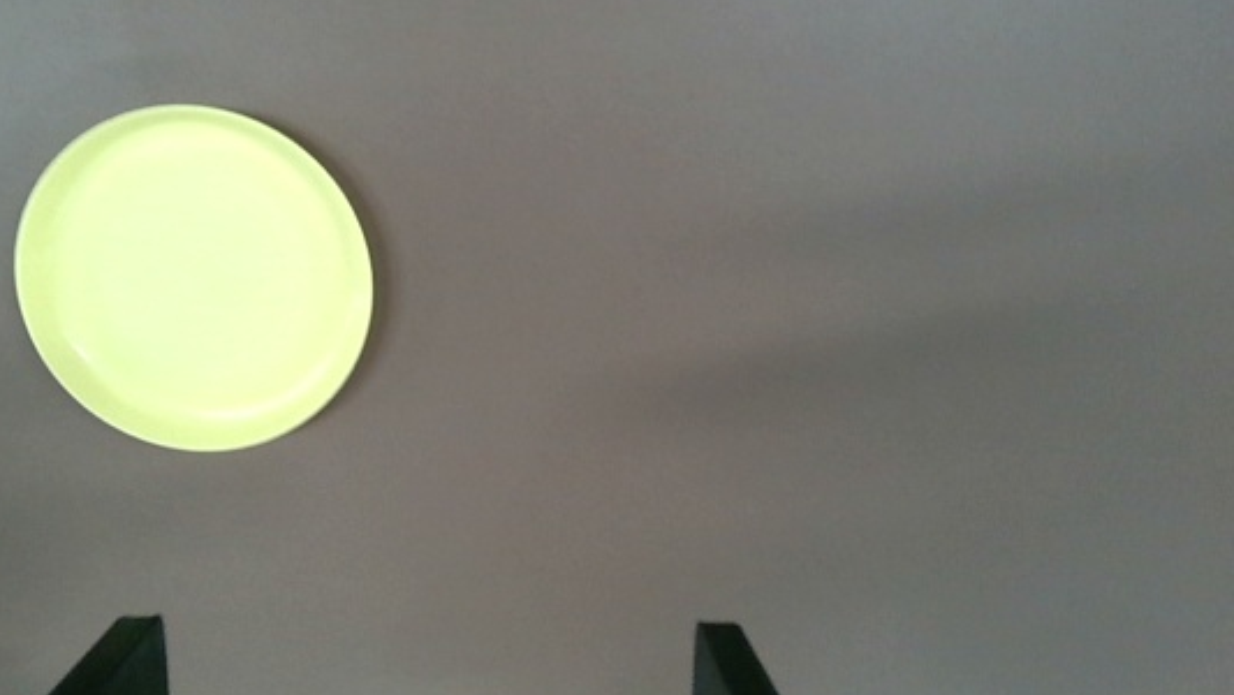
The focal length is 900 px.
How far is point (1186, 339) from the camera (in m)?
0.515
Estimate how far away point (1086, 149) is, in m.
0.486
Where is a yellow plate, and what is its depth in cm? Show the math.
Location: (197, 281)
Edge pixels: (17, 278), (371, 278)
Span in the image = 371 - 17 = 354 px
Physical span ≈ 18.6 cm
Depth = focal length * physical span / span in the image = 900 * 18.6 / 354 = 47.3 cm
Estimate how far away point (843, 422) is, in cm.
52.0
